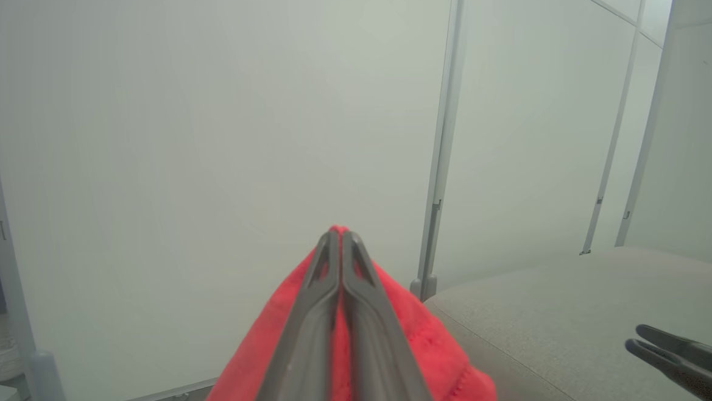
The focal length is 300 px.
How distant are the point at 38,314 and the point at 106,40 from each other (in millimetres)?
527

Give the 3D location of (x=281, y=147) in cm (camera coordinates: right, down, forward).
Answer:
(-17.2, -12.1, 69.1)

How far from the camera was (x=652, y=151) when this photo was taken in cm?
132.4

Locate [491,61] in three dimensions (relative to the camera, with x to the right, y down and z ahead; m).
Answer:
(0.414, -0.426, 0.938)

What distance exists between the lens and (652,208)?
4.333 ft

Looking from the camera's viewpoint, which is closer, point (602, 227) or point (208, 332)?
point (208, 332)

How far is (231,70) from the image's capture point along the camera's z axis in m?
0.608

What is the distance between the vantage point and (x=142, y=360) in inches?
24.10

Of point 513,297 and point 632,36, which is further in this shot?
point 632,36

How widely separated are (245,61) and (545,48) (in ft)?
3.276

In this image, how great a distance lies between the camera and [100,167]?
1.712 ft

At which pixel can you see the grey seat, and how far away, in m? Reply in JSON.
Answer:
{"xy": [564, 316], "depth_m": 0.564}

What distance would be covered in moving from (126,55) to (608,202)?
1.923 m

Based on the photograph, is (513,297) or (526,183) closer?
(513,297)

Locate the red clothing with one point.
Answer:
(418, 346)

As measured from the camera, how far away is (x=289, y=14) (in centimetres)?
64.3

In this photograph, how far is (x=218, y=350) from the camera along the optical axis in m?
0.699

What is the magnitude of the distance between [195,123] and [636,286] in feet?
3.479

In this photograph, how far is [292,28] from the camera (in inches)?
25.62
